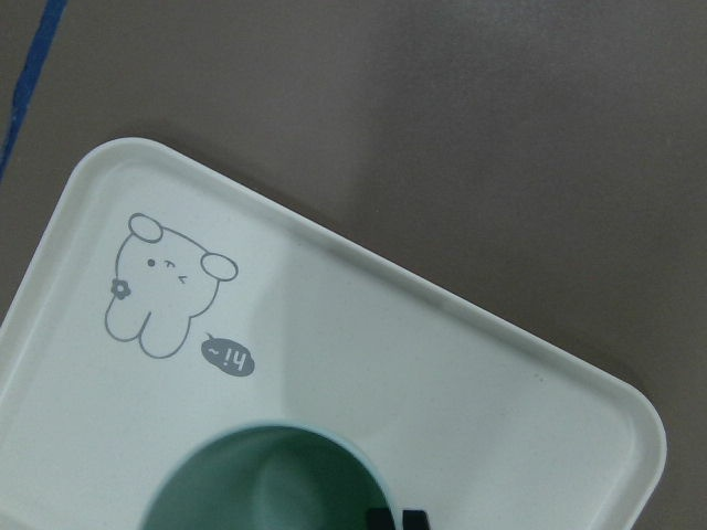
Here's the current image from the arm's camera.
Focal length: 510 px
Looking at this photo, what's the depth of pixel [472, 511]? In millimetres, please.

~250 mm

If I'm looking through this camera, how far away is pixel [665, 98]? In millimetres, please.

~238 mm

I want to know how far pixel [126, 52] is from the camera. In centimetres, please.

~25.3 cm

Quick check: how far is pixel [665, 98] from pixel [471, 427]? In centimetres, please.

~18.1 cm

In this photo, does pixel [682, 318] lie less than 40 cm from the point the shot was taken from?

yep

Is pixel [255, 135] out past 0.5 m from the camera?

nope

